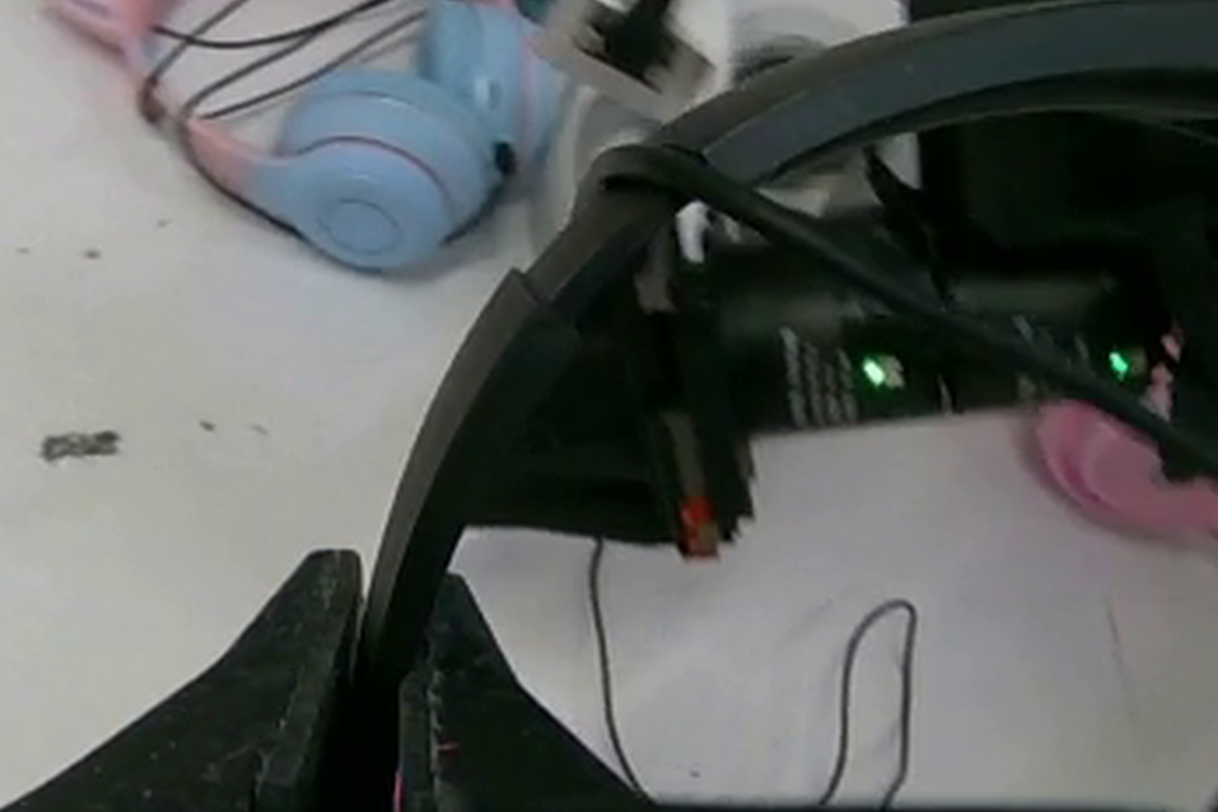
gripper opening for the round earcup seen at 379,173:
85 millimeters
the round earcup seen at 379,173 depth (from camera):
536 millimeters
